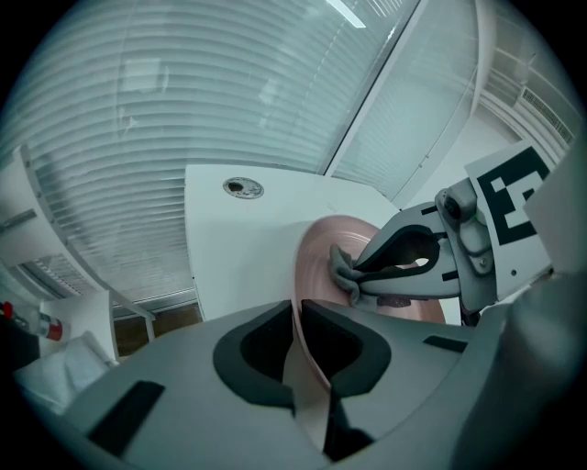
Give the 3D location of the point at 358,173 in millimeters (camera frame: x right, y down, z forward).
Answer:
(277, -267, 542)

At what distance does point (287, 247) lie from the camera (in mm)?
165

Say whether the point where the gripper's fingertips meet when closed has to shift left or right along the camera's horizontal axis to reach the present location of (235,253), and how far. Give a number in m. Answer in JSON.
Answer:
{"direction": "left", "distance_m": 0.067}

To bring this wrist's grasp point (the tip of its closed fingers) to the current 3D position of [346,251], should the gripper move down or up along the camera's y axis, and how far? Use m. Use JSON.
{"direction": "up", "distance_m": 0.031}

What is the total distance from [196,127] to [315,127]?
0.274 metres

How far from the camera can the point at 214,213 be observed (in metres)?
0.155

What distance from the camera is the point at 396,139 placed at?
479 mm

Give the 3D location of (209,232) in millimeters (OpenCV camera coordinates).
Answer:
(-91, -2, 135)

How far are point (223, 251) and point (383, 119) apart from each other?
62.4 centimetres

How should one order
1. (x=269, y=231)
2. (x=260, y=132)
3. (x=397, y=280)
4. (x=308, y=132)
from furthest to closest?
(x=308, y=132), (x=260, y=132), (x=269, y=231), (x=397, y=280)

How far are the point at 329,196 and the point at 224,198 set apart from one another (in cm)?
23.3

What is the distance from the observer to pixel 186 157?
214mm

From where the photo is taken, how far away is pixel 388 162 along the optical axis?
1.930 ft

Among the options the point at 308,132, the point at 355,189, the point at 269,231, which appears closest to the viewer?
the point at 269,231

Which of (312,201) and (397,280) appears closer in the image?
(397,280)

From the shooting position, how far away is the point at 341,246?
0.182 m

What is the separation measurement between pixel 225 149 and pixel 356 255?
321mm

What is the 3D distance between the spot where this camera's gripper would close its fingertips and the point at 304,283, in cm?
2.3

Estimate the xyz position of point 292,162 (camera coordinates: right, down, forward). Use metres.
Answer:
(-0.006, -0.203, 0.362)

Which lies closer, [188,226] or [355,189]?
[188,226]

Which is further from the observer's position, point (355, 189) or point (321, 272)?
point (355, 189)

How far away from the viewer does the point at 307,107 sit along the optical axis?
25.5cm

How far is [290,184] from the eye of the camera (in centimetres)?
28.0

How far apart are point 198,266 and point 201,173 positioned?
17.5cm

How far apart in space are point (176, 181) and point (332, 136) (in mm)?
418

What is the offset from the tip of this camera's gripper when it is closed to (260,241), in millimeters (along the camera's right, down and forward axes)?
(-47, -45, 44)

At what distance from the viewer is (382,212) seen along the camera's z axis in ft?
1.362
